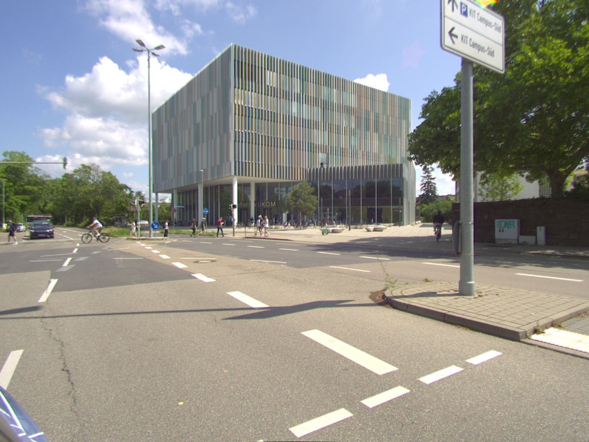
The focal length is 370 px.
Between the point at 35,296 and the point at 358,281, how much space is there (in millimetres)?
6754

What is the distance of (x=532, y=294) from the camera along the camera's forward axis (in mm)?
5855

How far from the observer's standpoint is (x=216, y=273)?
1018 centimetres

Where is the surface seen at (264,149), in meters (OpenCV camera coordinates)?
(-4.85, -11.45, 60.51)

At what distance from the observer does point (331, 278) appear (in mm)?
8663

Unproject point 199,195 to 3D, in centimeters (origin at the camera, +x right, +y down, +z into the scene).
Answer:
(-1791, -469, 6922)

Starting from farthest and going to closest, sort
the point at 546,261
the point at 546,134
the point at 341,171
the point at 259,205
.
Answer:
the point at 259,205, the point at 341,171, the point at 546,134, the point at 546,261

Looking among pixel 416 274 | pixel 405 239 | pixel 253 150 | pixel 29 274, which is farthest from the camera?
pixel 253 150

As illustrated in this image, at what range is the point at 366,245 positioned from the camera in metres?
24.0

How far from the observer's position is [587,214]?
1759 cm

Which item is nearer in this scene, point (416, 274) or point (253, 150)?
point (416, 274)

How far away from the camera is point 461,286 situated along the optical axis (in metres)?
6.76

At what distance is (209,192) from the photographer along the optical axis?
75.7 m

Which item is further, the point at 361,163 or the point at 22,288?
the point at 361,163

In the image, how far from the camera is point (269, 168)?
2397 inches

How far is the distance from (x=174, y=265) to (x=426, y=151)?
1324cm

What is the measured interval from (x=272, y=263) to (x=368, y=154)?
66368 mm

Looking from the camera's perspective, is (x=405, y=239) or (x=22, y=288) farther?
(x=405, y=239)

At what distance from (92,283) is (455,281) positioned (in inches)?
339

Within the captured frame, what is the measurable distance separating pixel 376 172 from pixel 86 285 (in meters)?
56.5

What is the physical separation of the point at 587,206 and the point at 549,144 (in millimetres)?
3512

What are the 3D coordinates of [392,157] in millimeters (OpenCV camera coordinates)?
(21297, -13343, 79492)

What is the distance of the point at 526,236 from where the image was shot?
64.1 feet
